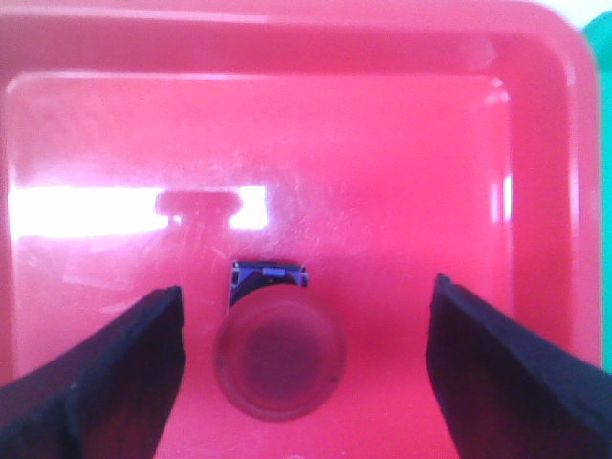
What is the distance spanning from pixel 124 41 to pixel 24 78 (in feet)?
0.143

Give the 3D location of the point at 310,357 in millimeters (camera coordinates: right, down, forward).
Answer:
(1, 42, 133)

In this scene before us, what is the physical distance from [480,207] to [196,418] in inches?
6.18

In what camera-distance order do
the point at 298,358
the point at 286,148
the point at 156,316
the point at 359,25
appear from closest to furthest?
the point at 156,316, the point at 298,358, the point at 359,25, the point at 286,148

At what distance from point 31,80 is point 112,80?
29 mm

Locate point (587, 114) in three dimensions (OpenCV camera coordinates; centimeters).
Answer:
(11.6, -3.9, 19.5)

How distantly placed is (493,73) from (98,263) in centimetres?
19.1

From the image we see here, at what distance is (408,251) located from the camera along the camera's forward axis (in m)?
0.215

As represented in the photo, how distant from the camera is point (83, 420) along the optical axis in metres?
0.070

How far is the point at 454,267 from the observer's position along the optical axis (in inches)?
8.63

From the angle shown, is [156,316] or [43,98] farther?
[43,98]

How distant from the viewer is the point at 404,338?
214 mm

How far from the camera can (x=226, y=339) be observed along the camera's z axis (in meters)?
0.131

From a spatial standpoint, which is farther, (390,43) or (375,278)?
(375,278)

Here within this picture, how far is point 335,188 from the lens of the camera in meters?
0.209

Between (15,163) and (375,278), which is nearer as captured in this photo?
(15,163)

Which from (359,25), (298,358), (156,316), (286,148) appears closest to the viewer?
(156,316)

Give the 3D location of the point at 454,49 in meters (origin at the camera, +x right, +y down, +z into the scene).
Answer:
(0.062, -0.067, 0.199)

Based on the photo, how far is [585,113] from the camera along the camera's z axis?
0.195m

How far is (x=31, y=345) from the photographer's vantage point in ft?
0.602

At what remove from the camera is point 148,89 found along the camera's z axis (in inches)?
7.61

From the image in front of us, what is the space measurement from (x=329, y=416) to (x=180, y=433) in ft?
0.208
